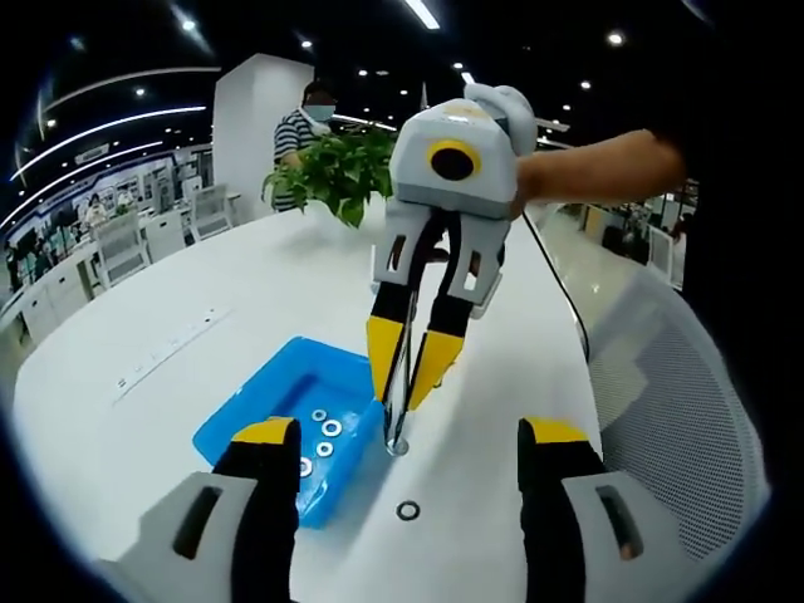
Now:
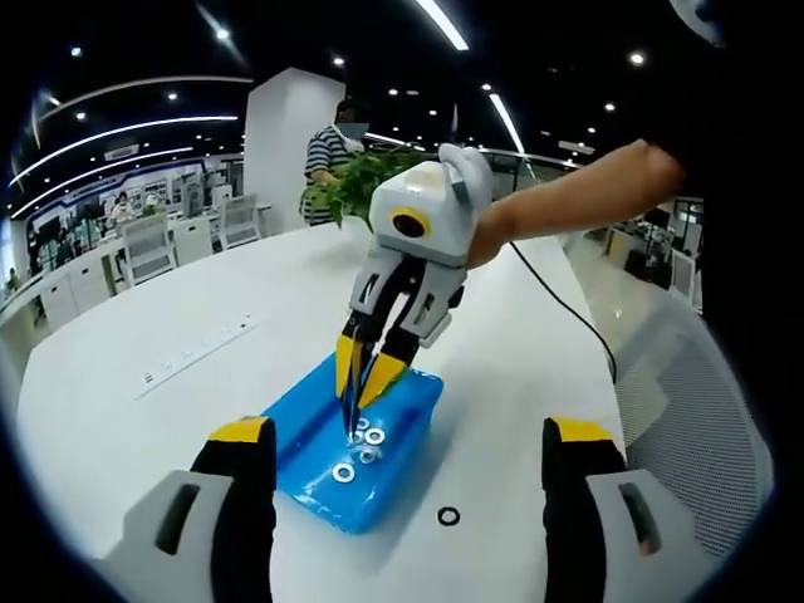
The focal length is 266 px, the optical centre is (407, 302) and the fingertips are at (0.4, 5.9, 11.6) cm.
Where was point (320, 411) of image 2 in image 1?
[282, 401]
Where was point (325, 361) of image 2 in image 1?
[282, 350]
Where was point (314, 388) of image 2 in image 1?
[271, 381]
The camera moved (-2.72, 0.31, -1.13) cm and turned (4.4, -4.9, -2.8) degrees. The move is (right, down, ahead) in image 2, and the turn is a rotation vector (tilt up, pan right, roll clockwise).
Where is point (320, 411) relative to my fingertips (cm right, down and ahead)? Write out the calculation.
Same point in image 1: (282, 401)
Lens distortion: too large to triangulate
Depth by eye ≈ 25.5 cm
Right of the camera ≈ -9.2 cm
Down from the camera ≈ 11.5 cm
Offset = (right, down, depth) - fingertips = (-9.2, 11.5, 25.5) - (0.4, 5.9, 11.6) = (-9.6, 5.6, 13.9) cm
Is that point where the fingertips would close? no
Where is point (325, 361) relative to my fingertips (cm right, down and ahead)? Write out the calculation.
Same point in image 1: (282, 350)
Lens distortion: too large to triangulate
Depth by eye ≈ 26.2 cm
Right of the camera ≈ -8.5 cm
Down from the camera ≈ 6.1 cm
Offset = (right, down, depth) - fingertips = (-8.5, 6.1, 26.2) - (0.4, 5.9, 11.6) = (-8.9, 0.2, 14.6) cm
Is that point where the fingertips would close? no
